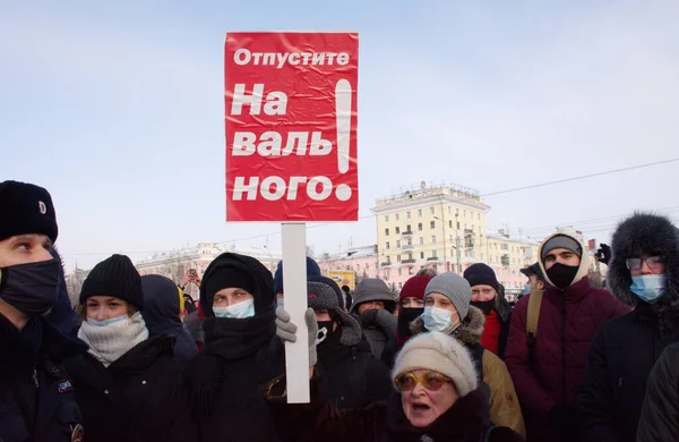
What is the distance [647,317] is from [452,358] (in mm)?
1249

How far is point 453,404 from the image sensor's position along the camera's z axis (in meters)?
2.68

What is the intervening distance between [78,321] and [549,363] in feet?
10.7

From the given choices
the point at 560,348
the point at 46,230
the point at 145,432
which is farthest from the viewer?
the point at 560,348

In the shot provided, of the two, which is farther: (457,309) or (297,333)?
(457,309)

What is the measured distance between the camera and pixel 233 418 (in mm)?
2938

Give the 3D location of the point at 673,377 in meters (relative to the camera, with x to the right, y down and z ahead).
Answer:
(1.36, 0.64, 2.22)

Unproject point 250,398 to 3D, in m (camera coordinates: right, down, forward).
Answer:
(-0.49, 0.98, 3.00)

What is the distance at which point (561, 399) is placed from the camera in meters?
3.71

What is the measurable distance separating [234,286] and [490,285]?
10.2ft

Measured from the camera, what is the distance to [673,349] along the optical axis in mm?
2277

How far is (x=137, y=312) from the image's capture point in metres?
3.32

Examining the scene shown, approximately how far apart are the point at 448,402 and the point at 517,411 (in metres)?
0.94

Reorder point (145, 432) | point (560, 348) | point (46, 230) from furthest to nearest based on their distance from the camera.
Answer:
1. point (560, 348)
2. point (145, 432)
3. point (46, 230)

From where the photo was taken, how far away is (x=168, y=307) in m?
4.56

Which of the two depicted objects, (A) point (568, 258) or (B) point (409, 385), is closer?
(B) point (409, 385)

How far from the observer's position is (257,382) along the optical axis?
3.10m

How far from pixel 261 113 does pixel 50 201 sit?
107 centimetres

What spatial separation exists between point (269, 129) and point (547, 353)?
2500 mm

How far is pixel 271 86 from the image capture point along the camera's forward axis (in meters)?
2.81

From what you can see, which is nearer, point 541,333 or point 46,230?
point 46,230

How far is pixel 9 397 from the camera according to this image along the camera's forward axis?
2.13 metres

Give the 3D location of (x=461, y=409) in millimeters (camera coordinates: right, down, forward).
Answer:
(575, 891, 2578)
